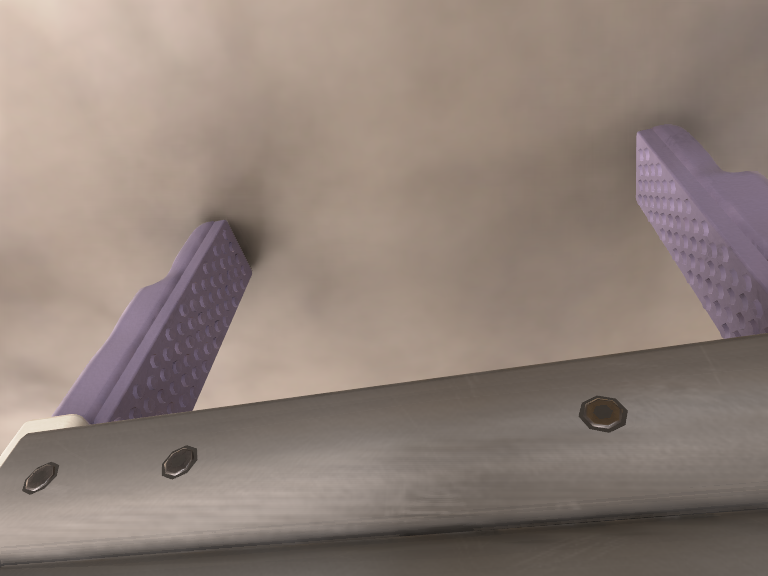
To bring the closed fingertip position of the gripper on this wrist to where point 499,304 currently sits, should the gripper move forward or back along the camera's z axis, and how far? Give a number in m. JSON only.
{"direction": "forward", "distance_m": 0.029}

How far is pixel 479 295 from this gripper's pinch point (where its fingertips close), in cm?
4.1

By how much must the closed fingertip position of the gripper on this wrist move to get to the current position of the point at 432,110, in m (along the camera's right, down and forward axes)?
(0.002, -0.024, -0.011)

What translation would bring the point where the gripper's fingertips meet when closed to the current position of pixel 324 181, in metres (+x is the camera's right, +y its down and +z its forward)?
(-0.027, -0.008, 0.001)

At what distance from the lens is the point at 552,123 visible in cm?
14.3

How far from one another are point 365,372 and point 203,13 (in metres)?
0.123

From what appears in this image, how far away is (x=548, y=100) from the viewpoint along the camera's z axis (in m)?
0.139

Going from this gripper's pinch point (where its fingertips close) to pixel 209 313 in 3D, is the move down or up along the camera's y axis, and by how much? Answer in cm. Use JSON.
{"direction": "down", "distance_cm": 2.8}

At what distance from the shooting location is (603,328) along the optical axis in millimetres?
187

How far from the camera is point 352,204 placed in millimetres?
156

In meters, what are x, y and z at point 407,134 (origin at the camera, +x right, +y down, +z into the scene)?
(0.006, -0.041, 0.144)

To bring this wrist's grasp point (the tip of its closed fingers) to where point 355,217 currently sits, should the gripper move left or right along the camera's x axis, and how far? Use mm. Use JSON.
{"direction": "left", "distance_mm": 19}

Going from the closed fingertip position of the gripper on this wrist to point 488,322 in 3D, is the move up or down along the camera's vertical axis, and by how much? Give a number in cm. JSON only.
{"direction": "down", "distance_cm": 3.4}

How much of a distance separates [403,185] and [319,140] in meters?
0.026

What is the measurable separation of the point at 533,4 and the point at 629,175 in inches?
2.18

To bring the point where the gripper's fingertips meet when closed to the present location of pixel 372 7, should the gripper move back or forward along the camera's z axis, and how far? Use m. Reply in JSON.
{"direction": "back", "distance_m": 0.025}

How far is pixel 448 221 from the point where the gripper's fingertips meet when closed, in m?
0.013

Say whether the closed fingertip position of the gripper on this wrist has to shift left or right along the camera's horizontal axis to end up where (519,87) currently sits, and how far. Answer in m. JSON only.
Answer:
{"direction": "right", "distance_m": 0.023}

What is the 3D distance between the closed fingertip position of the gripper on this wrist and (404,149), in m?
0.017

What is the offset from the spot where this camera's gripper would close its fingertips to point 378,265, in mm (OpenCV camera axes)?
(-13, 15, 18)
